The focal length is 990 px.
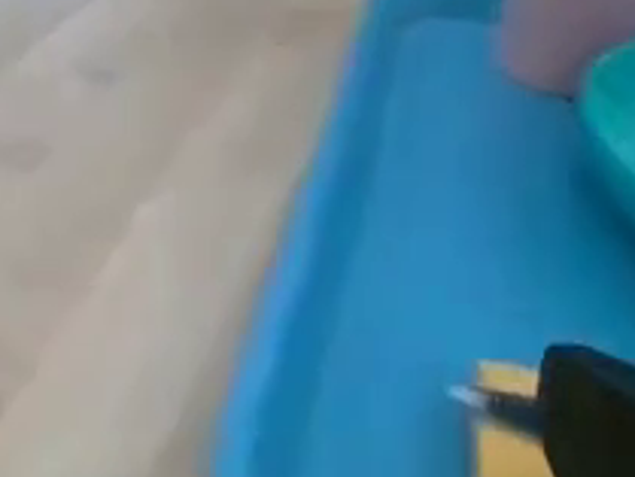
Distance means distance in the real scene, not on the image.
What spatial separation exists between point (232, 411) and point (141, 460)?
0.031 metres

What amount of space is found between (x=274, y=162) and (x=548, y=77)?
0.527ft

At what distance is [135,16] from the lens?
50.0cm

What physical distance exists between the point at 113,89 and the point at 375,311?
0.172 meters

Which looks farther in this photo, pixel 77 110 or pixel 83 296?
pixel 77 110

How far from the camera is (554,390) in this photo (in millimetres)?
113

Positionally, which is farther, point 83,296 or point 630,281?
point 630,281

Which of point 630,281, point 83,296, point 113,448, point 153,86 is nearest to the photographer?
point 113,448

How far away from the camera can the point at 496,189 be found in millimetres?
409

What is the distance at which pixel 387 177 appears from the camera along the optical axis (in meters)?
0.400

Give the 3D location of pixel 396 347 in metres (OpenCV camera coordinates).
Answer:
(0.023, 0.034, 0.317)

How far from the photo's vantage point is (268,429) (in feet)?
0.846

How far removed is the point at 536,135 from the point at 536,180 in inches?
1.64

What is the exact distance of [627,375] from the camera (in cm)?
10.3

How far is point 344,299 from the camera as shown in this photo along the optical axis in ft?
1.089

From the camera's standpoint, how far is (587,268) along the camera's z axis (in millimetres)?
373

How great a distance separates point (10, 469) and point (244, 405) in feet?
0.208

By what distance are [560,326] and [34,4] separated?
1.004 ft

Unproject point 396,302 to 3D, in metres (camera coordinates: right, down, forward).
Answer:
(0.024, 0.021, 0.336)

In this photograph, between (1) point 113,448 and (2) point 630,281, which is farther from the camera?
(2) point 630,281

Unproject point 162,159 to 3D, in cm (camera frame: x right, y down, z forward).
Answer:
(-6.2, -3.1, 38.8)

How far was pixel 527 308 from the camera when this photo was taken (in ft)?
1.138

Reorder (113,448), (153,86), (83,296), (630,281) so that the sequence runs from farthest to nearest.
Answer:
(153,86) > (630,281) > (83,296) > (113,448)
